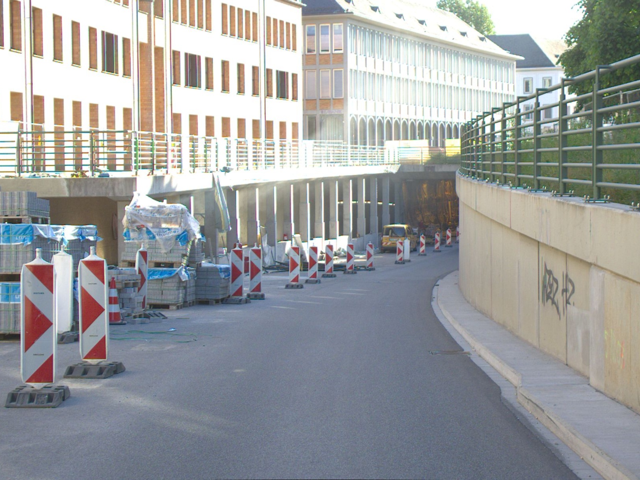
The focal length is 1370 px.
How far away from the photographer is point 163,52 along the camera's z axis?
78242mm

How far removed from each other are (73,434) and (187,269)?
54.1 ft

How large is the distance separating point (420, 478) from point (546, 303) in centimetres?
789

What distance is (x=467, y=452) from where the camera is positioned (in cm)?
926

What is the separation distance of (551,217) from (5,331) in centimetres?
770

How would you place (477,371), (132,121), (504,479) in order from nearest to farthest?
(504,479) < (477,371) < (132,121)

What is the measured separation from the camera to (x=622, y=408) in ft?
34.4

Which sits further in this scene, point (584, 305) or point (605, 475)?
point (584, 305)

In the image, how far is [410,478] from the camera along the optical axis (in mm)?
8298

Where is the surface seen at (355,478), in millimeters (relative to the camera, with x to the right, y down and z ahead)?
(213, 1422, 8226)

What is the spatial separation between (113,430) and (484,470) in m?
3.00

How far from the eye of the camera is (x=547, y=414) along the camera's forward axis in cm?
1075

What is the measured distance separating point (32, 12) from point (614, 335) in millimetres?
49253

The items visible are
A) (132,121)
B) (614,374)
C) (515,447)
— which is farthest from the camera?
(132,121)

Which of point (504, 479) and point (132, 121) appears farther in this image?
point (132, 121)

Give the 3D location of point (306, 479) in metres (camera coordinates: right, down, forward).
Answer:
(-0.08, 1.42, 8.19)

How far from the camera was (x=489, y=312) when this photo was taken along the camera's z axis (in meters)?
24.2

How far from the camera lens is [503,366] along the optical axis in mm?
15075

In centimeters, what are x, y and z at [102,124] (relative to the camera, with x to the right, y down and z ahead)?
(-1072, -564, 6737)

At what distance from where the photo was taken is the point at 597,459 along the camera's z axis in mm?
8652

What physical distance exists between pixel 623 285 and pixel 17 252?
1019 centimetres

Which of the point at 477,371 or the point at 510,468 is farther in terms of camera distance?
the point at 477,371

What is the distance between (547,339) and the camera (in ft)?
52.1
